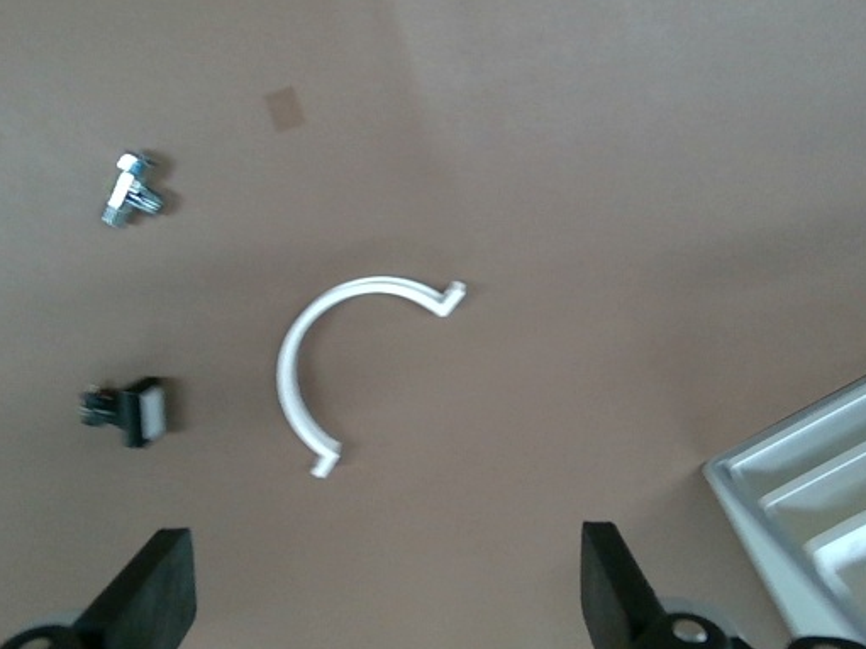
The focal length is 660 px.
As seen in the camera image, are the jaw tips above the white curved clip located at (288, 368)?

no

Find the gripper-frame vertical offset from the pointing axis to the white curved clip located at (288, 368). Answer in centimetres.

3.3 down

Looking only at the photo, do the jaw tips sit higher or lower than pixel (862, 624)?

higher

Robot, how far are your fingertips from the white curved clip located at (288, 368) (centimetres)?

38.1

